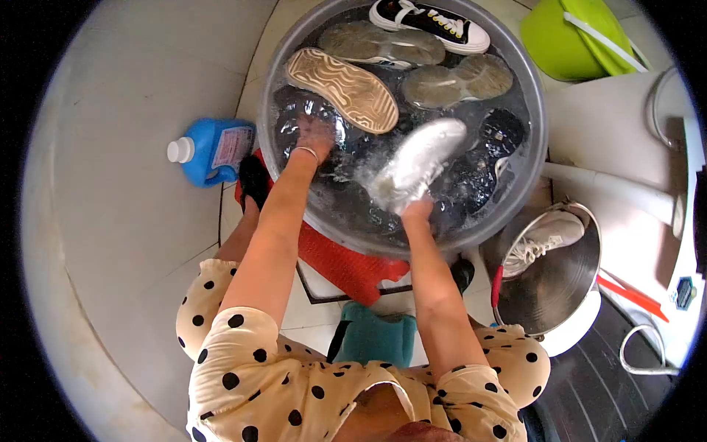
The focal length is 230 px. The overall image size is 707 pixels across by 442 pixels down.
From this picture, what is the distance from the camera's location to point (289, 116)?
18.19 inches

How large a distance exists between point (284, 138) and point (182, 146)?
0.245 m

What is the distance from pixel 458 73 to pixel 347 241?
1.527 feet

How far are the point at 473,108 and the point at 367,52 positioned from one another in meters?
0.268

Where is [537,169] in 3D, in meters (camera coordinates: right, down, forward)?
(0.414, -0.130, 0.425)

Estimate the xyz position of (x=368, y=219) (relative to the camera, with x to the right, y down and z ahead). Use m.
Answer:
(0.002, -0.007, 0.527)

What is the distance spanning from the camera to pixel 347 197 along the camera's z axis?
0.516m

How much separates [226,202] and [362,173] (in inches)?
21.70

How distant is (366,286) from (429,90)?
599 millimetres

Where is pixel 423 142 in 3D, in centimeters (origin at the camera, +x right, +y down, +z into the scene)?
(11.3, -16.2, 42.6)

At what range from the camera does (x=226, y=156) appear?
0.502m

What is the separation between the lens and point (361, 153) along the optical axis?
0.491 metres

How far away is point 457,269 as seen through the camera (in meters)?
0.664

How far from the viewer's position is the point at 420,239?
1.430 ft

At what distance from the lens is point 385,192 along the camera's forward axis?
0.515 metres

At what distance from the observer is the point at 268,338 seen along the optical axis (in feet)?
0.704

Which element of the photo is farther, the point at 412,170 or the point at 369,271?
the point at 369,271

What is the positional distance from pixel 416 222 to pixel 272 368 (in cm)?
37.4

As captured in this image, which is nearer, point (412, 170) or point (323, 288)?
point (412, 170)

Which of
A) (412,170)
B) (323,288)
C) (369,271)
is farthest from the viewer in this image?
(323,288)

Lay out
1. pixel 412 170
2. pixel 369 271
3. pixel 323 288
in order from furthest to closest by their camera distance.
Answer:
pixel 323 288 → pixel 369 271 → pixel 412 170

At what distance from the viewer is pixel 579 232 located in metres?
0.376

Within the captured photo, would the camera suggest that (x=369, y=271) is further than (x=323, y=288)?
No
